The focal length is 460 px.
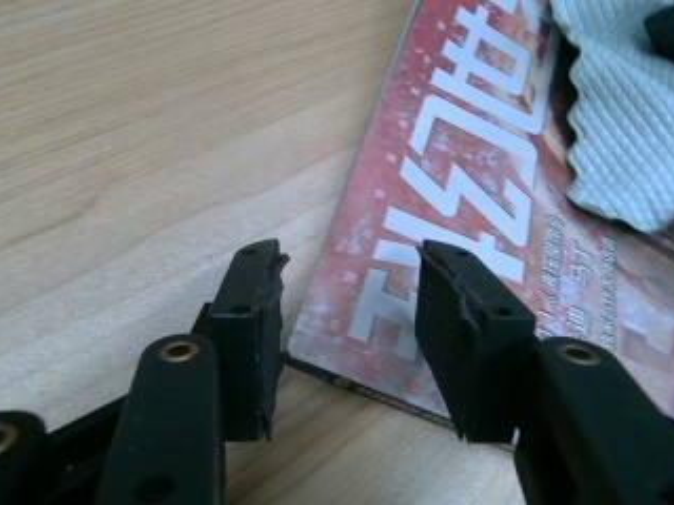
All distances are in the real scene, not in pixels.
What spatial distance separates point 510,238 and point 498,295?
0.048 meters

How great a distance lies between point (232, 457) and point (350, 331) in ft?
0.118

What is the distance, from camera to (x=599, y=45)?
0.541ft

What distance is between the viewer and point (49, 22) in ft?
0.442

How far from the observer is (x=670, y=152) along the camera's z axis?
15.0 cm

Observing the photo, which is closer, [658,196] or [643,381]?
[643,381]

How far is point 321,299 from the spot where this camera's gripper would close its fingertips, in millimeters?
18

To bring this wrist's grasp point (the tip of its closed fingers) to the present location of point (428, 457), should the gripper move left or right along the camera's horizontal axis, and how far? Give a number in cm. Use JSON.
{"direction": "right", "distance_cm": 1.9}

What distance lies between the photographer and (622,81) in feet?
0.510

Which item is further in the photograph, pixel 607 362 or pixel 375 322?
pixel 375 322

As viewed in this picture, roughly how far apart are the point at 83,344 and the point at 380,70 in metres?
0.126

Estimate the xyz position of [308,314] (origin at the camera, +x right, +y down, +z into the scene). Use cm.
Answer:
(-0.6, 1.3, 9.5)

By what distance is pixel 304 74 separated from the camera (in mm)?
150

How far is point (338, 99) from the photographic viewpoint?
0.488 feet

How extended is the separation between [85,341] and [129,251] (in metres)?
0.024

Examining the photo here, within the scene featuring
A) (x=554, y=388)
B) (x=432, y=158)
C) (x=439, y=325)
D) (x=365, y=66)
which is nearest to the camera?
(x=554, y=388)

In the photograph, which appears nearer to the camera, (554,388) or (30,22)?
(554,388)

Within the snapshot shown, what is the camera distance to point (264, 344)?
75 mm

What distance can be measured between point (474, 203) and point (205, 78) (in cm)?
8.9

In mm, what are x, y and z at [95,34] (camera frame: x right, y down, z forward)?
(-75, -68, 137)

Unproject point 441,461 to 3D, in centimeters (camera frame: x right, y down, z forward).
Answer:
(2.3, 4.7, 10.4)

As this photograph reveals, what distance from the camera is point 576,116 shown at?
15.4 centimetres

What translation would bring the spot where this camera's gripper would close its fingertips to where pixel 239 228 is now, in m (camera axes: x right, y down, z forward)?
(-0.027, -0.014, 0.004)

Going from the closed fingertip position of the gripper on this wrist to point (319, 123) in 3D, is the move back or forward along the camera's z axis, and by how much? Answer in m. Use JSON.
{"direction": "forward", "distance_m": 0.028}

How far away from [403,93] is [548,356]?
0.319 feet

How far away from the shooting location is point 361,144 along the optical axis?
0.422ft

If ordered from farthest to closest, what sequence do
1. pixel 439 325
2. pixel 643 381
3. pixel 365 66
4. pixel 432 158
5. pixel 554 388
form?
pixel 365 66 > pixel 432 158 > pixel 643 381 > pixel 439 325 > pixel 554 388
